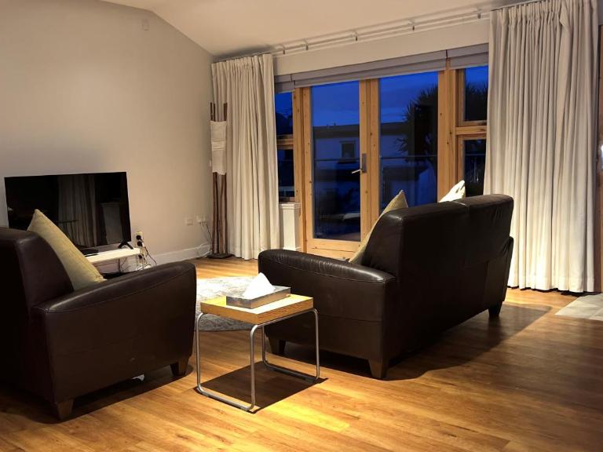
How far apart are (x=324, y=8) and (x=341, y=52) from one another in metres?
0.65

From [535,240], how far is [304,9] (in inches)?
123

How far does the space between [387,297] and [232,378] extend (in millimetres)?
984

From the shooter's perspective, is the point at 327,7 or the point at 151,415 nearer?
the point at 151,415

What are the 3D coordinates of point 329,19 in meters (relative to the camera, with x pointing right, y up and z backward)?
(0.28, 2.09, -6.15)

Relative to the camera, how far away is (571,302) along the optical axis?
490 cm

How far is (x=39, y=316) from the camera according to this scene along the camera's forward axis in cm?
264

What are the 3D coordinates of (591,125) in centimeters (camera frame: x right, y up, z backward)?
(233, 81, -499)

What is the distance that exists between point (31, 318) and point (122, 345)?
453mm

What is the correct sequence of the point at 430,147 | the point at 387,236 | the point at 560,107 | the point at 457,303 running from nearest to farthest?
the point at 387,236 → the point at 457,303 → the point at 560,107 → the point at 430,147

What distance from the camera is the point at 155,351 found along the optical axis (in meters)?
3.11

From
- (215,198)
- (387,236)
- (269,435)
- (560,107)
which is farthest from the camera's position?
(215,198)

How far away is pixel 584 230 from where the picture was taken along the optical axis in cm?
511

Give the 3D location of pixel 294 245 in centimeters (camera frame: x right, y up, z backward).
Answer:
(-8, -23, -717)

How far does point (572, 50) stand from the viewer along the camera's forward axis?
5.01 metres

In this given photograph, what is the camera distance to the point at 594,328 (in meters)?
4.17

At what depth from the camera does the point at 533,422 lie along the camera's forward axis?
2723 millimetres

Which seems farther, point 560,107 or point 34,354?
point 560,107

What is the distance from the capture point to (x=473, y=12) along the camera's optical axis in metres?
5.56

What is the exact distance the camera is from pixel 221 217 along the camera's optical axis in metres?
7.42

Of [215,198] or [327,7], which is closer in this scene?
[327,7]

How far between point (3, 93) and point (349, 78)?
343 centimetres

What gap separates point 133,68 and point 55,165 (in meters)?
1.44
